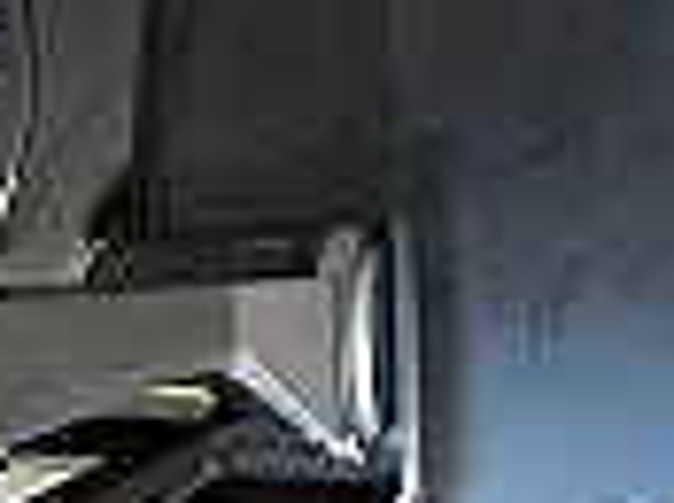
What's the range from the camera to the surface at (89, 383), in inches? Answer: Approx. 6.5 in
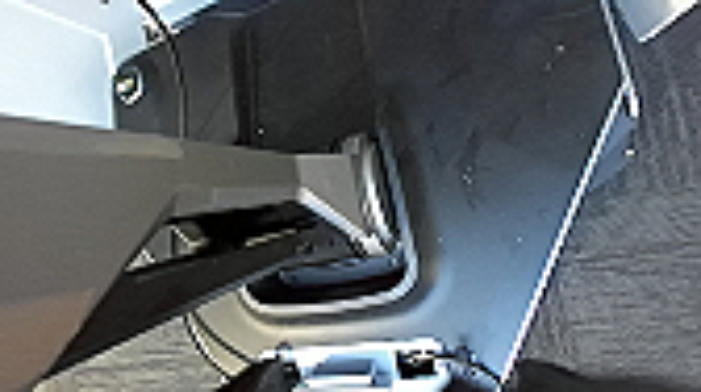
What's the range from the camera to the surface at (327, 27), in inches? Answer: Approx. 19.3 in
